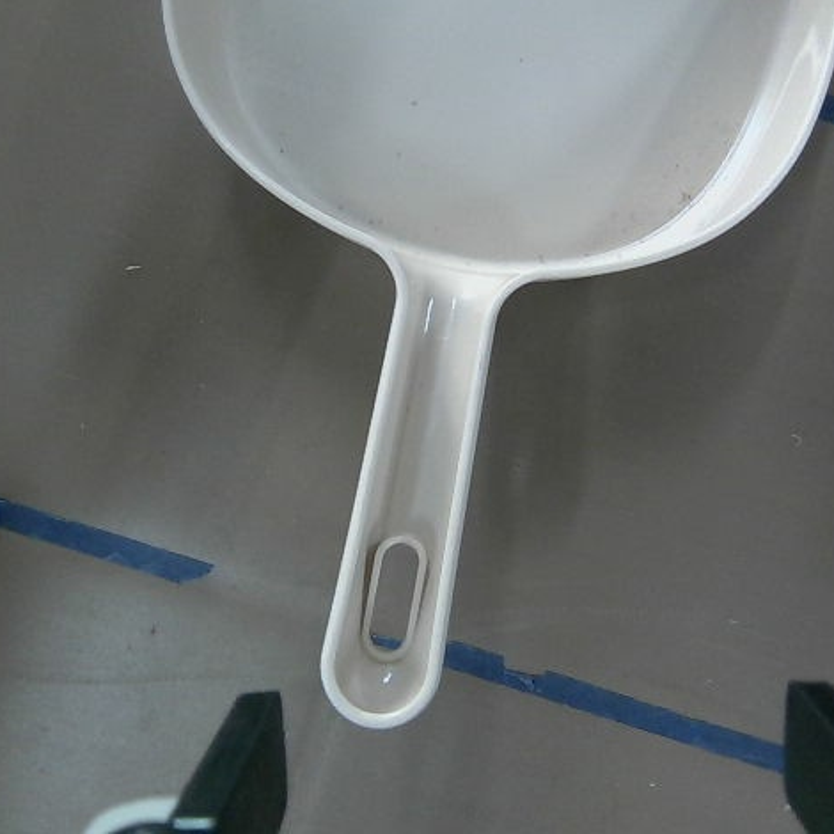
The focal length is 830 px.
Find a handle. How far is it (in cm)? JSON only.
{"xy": [378, 673], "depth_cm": 22.0}
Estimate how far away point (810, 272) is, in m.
0.311
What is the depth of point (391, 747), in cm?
30.2
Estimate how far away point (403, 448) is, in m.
0.228
